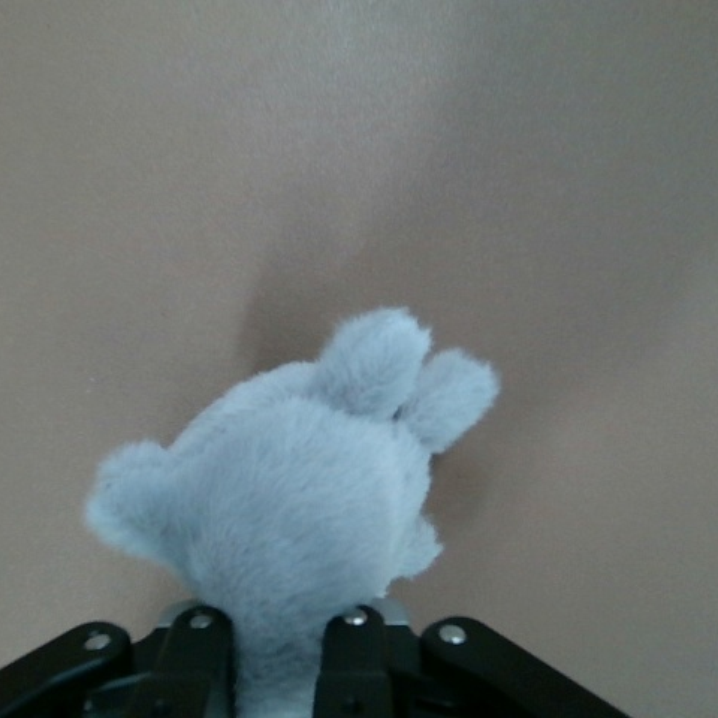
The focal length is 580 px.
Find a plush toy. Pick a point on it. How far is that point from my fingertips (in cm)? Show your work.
Where the fingertips would meet: pixel (291, 572), depth ≈ 16.4 cm
Plush toy: pixel (281, 504), depth ≈ 12.1 cm
Forward = object depth - fingertip depth = 12.1 - 16.4 = -4.3 cm
Right of the fingertips ≈ 0.1 cm
Down from the fingertips ≈ -3.0 cm
Distance = √(forward² + right² + down²) = √((-4.3)² + 0.1² + (-3.0)²) = 5.2 cm
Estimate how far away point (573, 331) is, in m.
0.187
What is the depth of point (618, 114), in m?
0.175
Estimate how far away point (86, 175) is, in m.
0.186
